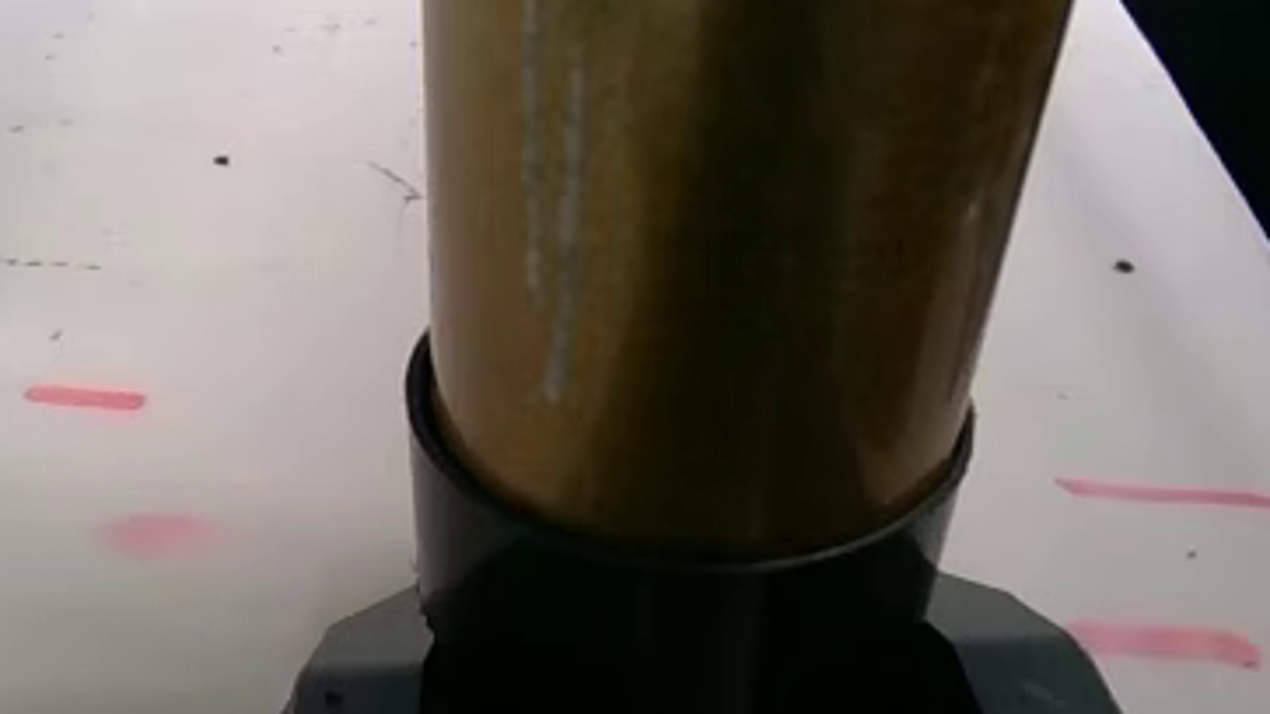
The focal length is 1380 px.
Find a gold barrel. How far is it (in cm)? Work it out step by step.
Location: (725, 285)
Edges: (428, 96), (1040, 96)
Span in the image = 1040 - 428 = 612 px
Real span ≈ 2.6 cm
Distance = focal length * real span / span in the image = 1380 * 2.6 / 612 = 5.9 cm
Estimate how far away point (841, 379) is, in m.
0.061
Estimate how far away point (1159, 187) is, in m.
0.174
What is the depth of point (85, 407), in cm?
12.7
